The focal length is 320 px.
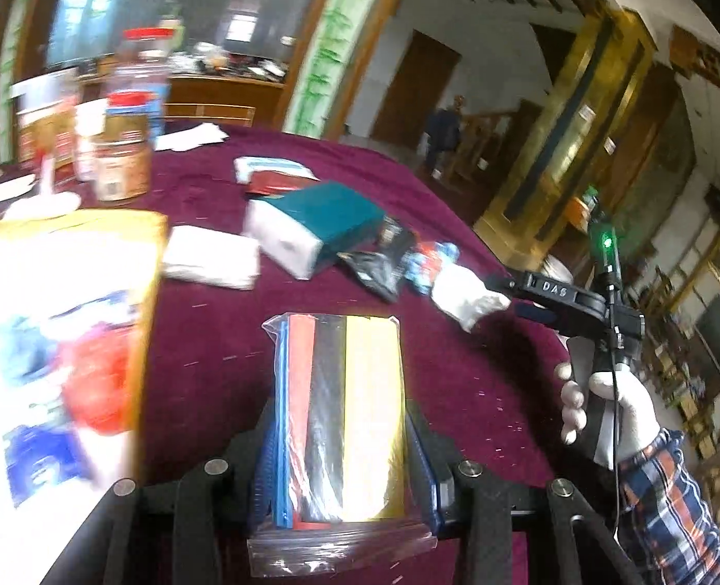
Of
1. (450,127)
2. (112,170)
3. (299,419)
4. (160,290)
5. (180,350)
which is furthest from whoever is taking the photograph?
(450,127)

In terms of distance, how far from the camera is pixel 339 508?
79 millimetres

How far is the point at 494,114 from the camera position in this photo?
285.6 centimetres

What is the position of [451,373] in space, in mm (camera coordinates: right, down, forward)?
(89, 76, 289)

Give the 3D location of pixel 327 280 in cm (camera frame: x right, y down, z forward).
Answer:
(-3.4, -1.2, 32.7)

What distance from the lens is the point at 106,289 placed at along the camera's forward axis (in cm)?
18.1

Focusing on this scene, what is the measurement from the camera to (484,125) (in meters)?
2.927

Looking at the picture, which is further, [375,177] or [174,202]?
[375,177]

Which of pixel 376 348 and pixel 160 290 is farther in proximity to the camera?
pixel 160 290

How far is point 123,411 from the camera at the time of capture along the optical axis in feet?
0.441

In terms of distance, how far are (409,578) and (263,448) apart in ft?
0.497

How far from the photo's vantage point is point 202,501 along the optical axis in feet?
0.177

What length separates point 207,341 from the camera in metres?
0.217

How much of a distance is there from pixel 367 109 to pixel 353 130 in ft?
1.305

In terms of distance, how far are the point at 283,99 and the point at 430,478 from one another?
4.401 feet

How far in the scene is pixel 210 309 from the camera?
0.789 ft

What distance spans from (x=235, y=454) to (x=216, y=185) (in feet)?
1.361

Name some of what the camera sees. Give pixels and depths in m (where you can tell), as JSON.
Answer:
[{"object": "large yellow-edged snack bag", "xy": [31, 365]}, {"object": "white tissue packet", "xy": [212, 264], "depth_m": 0.248}, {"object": "teal pack", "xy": [321, 220], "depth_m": 0.312}]
